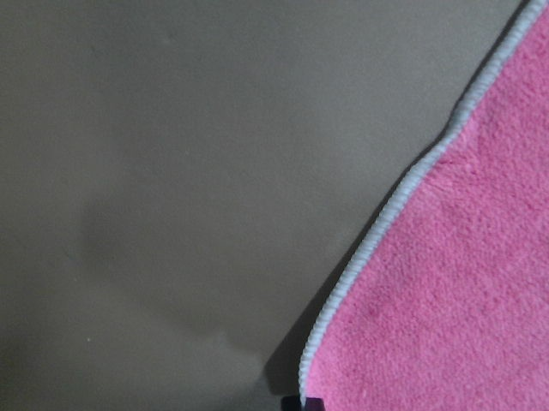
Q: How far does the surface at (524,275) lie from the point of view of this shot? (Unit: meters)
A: 0.162 meters
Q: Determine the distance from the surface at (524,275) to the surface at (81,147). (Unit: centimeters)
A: 18.6 centimeters
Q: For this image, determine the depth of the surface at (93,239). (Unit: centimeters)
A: 16.3 centimeters
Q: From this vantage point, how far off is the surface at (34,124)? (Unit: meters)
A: 0.159 meters
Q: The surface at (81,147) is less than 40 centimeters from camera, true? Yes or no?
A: Yes
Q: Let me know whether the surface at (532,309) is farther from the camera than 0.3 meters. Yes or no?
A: No
